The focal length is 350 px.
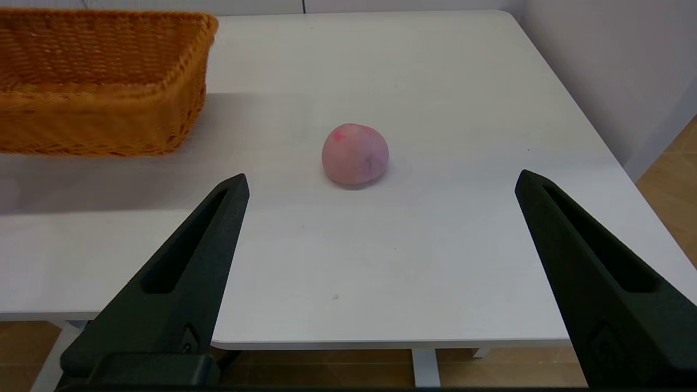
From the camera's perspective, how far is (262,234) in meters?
0.297

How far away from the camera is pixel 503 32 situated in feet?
1.814

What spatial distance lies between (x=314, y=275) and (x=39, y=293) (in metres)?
0.208

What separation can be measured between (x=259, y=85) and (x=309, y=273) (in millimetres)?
295

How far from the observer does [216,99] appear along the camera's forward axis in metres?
0.440

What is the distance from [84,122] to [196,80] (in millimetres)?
101

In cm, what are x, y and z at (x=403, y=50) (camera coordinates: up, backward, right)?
(21.8, -51.8, 8.0)

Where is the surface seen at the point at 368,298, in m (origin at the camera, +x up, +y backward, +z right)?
(-0.072, -0.255, 0.014)

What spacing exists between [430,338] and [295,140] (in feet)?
0.794

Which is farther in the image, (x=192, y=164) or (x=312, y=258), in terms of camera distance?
(x=192, y=164)

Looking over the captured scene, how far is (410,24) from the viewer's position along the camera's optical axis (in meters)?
0.580

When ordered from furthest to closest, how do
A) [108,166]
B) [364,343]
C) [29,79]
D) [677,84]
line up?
[29,79] > [108,166] > [677,84] > [364,343]

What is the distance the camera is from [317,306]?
252 mm

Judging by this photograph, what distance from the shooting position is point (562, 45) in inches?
19.10

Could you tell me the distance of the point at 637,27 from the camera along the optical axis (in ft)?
1.132

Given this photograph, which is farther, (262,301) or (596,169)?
(596,169)

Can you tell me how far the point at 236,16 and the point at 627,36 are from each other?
577 millimetres

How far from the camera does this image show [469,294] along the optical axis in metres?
0.254

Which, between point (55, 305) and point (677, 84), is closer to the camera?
point (55, 305)

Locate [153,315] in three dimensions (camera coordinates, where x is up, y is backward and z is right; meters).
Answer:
(-0.023, -0.069, -0.039)

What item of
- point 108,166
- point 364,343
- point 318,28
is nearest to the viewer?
point 364,343

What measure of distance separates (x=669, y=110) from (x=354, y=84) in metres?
0.321

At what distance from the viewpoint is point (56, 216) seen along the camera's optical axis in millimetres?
317
